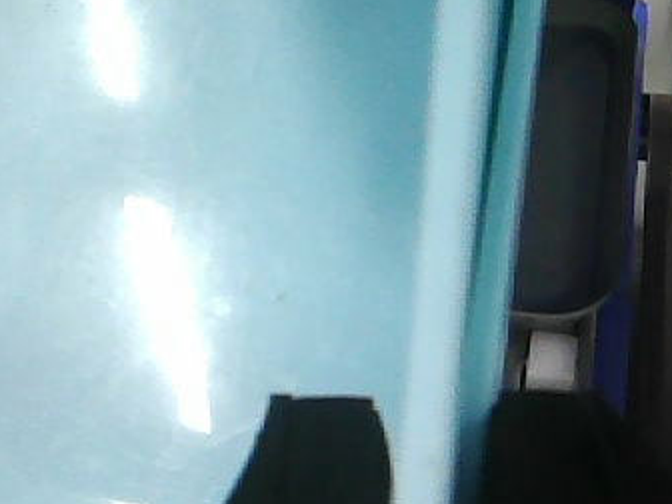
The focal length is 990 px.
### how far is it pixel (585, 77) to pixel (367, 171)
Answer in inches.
Somewhere around 14.1 inches.

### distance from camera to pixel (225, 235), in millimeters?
About 200 millimeters from the camera.

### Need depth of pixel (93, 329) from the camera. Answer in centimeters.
It's 20.5 centimeters away.

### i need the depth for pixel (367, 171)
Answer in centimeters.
19.6 centimeters.

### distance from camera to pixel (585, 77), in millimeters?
521 millimeters from the camera.

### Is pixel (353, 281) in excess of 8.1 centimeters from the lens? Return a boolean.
true

